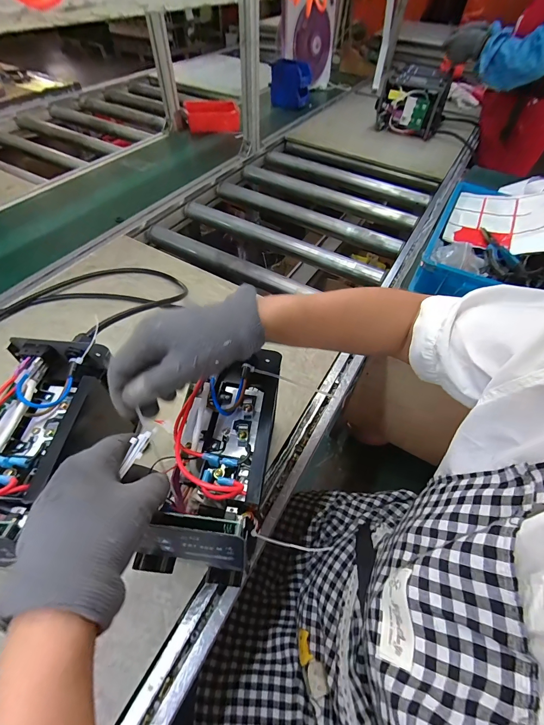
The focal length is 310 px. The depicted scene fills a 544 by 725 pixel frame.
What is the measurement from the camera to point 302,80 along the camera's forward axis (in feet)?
4.15

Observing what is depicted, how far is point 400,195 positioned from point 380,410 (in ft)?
2.29

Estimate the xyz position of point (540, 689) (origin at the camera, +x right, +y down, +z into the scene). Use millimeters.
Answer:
(151, 184, 172)

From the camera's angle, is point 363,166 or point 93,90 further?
point 93,90

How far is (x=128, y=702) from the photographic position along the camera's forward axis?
0.30m

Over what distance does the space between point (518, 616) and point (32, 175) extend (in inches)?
53.70

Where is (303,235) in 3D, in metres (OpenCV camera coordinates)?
(0.131, -0.521, 1.258)

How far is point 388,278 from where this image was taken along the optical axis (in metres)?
0.72

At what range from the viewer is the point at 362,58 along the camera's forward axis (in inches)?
69.51

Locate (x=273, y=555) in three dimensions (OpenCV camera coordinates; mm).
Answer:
(2, 354, 563)

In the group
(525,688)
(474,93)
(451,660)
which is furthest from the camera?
(474,93)

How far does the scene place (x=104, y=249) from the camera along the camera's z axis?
28.37 inches

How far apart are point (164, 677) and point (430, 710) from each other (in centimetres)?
26.5

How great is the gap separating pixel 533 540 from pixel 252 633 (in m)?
0.49

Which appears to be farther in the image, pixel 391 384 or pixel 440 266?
pixel 391 384

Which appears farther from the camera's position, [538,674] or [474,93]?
[474,93]

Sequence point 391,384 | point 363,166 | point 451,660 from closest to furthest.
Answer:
point 451,660 < point 391,384 < point 363,166

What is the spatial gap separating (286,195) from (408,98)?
648 millimetres

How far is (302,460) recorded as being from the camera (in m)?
0.45

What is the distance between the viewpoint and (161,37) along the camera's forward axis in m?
0.93

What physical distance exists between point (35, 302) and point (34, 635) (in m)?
0.62

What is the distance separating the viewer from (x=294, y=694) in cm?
42.6

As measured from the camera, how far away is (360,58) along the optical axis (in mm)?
1755
